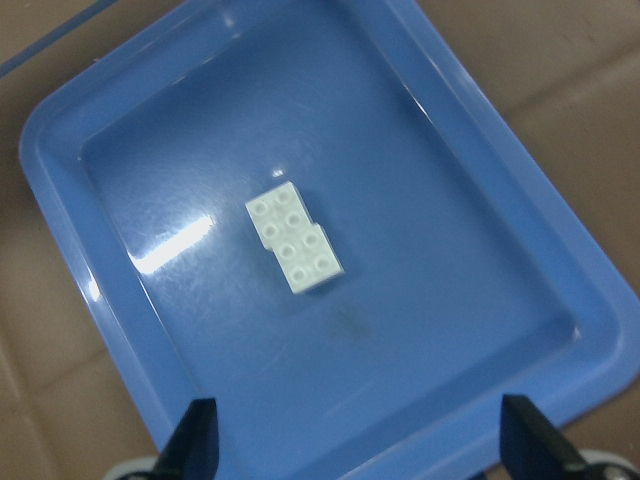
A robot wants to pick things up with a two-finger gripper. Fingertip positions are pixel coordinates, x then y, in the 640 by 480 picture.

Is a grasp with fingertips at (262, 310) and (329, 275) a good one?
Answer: No

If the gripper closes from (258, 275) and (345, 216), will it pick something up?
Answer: Yes

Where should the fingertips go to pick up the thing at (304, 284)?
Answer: [[258, 262], [336, 216]]

